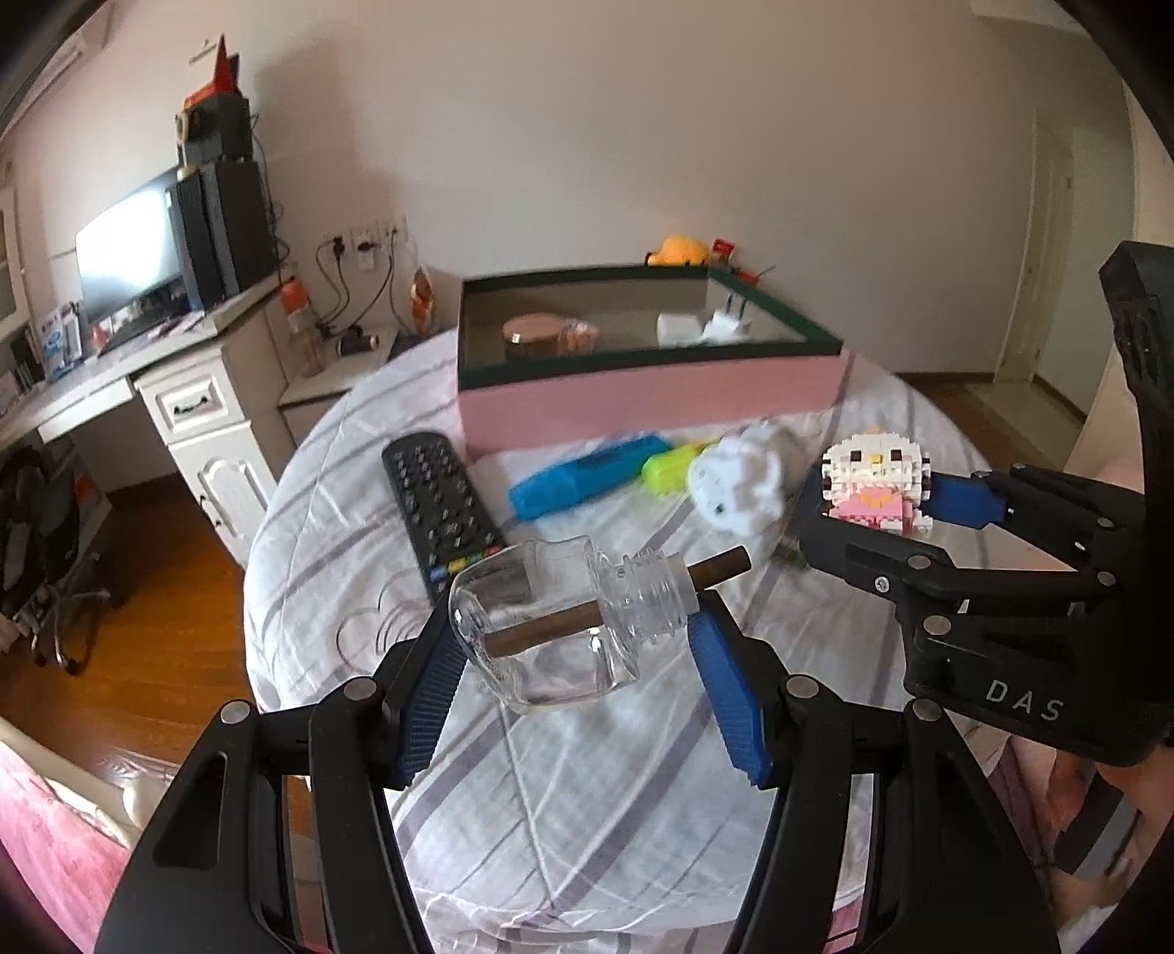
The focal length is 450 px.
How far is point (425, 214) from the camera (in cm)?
109.1
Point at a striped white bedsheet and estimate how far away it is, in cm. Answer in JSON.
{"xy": [605, 826], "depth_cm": 11.5}
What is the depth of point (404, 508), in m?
0.223
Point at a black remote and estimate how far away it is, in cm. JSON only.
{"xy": [454, 531], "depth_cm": 20.8}
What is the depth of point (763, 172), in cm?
117.6
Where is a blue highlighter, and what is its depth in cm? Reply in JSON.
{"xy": [564, 485], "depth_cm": 23.1}
